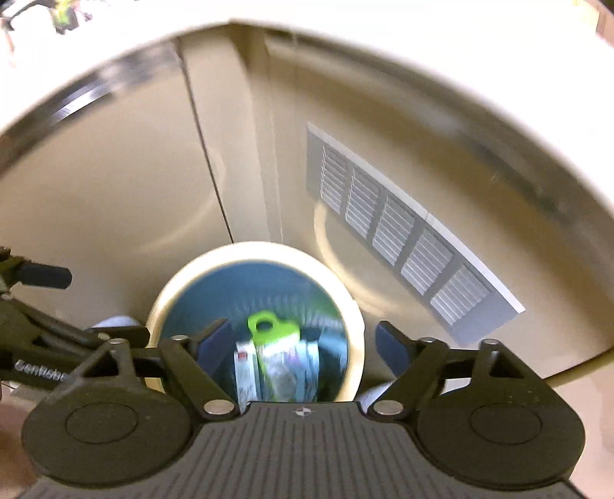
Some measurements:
Input: From where this photo was taken, how far away is the spot at pixel 356,22? (in cm)
Output: 11.2
Input: Give the depth of the spot at pixel 427,73 relative to the camera. (in cm)
Output: 10.4
Input: Work out how far the spot at pixel 442,37 is from the camera's viewpoint. (in cm)
Output: 8.5
Input: Tell me which of the spot at pixel 430,203 and the spot at pixel 341,121 sits nearer to the lens.
Output: spot at pixel 430,203
Input: Relative to the camera, is the spot at pixel 461,172 farther off than the spot at pixel 357,111?
Output: no
